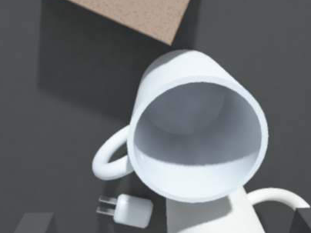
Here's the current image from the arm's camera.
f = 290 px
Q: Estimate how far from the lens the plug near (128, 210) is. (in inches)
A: I'd say 10.0 in.
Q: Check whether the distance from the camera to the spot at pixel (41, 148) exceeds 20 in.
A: No.
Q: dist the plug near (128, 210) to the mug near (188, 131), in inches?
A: 3.5 in or so.
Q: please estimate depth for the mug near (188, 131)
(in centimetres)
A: Roughly 24.1 cm from the viewpoint.
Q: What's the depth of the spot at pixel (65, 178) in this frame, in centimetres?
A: Close to 26.2 cm.
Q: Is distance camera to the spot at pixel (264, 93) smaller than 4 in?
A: No.
